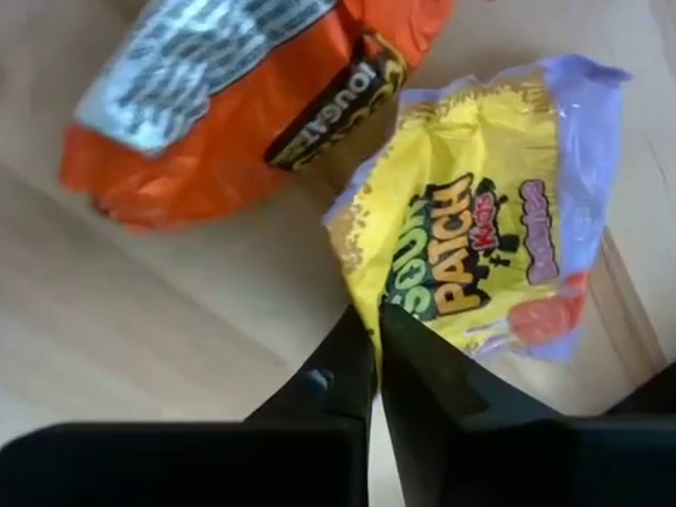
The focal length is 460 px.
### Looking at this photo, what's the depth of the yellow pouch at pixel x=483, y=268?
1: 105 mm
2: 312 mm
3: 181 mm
1: 105 mm

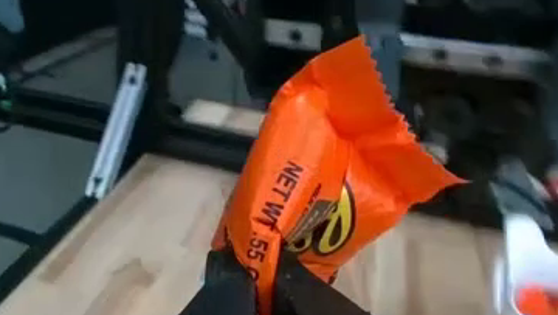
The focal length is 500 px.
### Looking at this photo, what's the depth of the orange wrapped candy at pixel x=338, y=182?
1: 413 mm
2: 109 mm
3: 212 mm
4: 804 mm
2: 109 mm

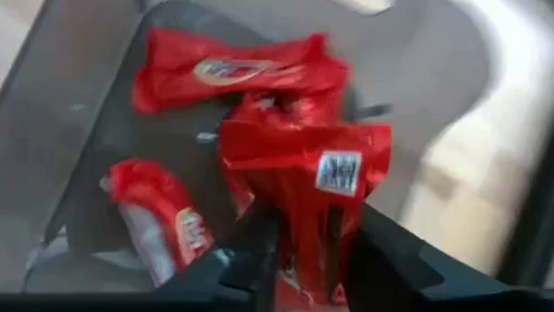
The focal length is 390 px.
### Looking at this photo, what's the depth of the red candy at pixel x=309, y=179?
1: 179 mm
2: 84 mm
2: 84 mm

